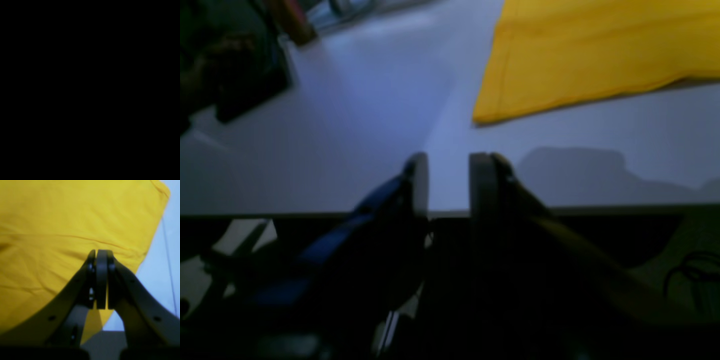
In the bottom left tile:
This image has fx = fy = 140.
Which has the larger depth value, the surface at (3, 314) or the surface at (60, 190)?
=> The surface at (60, 190).
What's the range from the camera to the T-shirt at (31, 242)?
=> 19.4 cm.
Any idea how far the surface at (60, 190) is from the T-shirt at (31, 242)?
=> 10.2 cm.
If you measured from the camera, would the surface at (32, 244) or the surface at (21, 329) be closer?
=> The surface at (21, 329).
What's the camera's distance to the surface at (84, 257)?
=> 18.8 cm.
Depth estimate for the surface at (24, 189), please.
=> 22.2 cm.
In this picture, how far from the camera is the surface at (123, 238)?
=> 20.0 cm.
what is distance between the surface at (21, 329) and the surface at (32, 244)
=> 15.8 cm.
